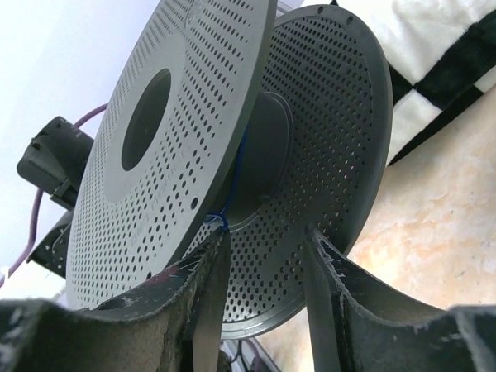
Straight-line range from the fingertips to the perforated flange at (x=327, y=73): 8.9 cm.
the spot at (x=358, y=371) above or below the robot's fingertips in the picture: Below.
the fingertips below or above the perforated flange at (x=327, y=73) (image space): Below.
